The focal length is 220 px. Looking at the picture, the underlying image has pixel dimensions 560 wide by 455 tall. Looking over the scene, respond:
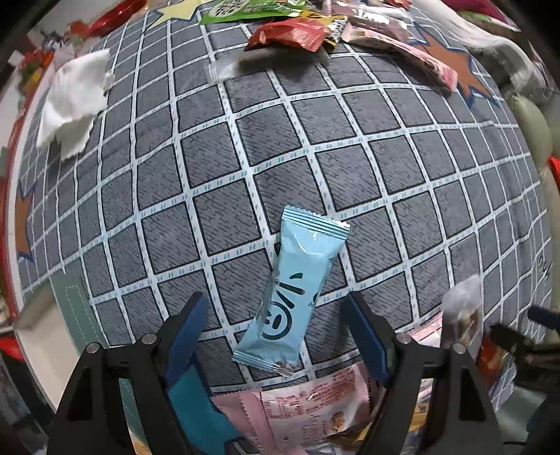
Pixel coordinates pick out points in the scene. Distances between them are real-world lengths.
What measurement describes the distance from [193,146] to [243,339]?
13.8 cm

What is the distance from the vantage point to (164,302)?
0.433 ft

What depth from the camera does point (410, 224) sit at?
133mm

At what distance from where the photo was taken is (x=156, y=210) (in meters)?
0.135

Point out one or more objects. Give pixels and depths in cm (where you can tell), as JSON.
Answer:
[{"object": "light blue snack bar", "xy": [298, 293], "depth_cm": 12.6}, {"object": "crumpled white tissue", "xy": [73, 101]}, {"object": "clear wrapper", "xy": [461, 315]}, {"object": "pink snack pack", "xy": [308, 413]}, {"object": "grey checked cloth", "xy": [280, 158], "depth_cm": 13.6}]

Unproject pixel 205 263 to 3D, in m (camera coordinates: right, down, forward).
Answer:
(-0.044, 0.016, 0.133)

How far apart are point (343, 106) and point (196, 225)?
139mm

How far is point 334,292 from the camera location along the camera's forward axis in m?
0.131

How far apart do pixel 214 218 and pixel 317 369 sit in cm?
12.5

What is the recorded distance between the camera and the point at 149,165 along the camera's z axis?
0.137 meters

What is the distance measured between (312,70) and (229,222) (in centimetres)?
14.5

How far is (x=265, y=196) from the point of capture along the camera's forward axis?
0.440 ft

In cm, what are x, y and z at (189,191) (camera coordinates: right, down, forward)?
(-5.8, -3.2, 13.5)

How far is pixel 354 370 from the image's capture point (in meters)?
0.123

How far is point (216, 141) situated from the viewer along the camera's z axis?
0.137m
